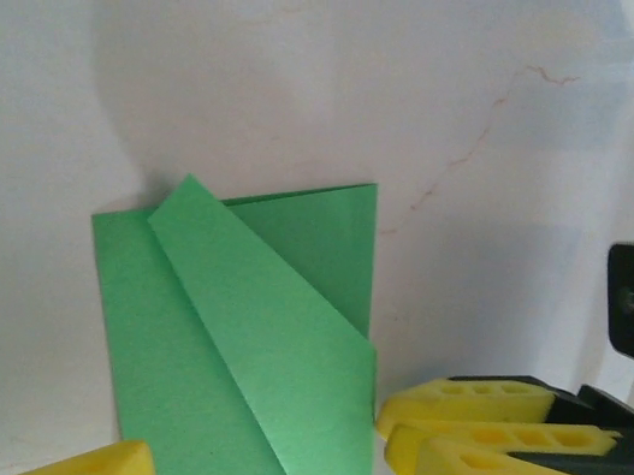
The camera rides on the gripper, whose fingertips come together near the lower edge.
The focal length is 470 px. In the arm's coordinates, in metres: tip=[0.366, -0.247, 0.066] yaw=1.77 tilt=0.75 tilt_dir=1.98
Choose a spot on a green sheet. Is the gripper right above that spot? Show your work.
Green sheet: at (244, 378)
Where the gripper would land: (166, 381)
Error right in the image ~ 0.025 m
Error up in the image ~ -0.008 m
Image right, in the arm's axes = (cos(yaw), sin(yaw)) = (cos(1.77), sin(1.77)) = (-0.198, 0.980)
Image up, in the arm's axes = (-sin(yaw), cos(yaw)) = (-0.980, -0.198)
Move = error right * image right + error up * image up = 0.025 * (-0.198, 0.980) + (-0.008) * (-0.980, -0.198) = (0.003, 0.026) m
Goal = tip + move = (0.366, -0.247) + (0.003, 0.026) = (0.369, -0.221) m
Distance to move = sqrt(0.003**2 + 0.026**2) = 0.026 m
Lined up (within 0.02 m)? 0.026 >= 0.02, so no
